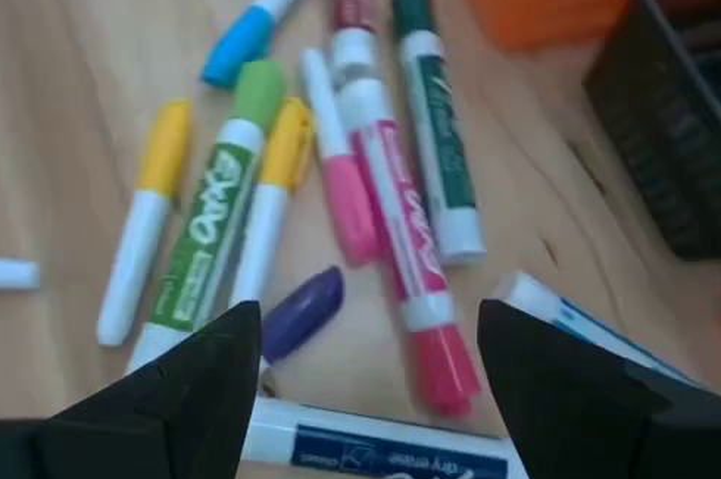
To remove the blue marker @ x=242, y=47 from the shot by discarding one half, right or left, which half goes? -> left
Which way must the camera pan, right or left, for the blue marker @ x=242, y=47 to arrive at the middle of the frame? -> left
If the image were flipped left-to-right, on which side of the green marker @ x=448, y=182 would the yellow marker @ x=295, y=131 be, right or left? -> right
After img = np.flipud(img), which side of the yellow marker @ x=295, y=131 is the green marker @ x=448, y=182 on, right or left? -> right
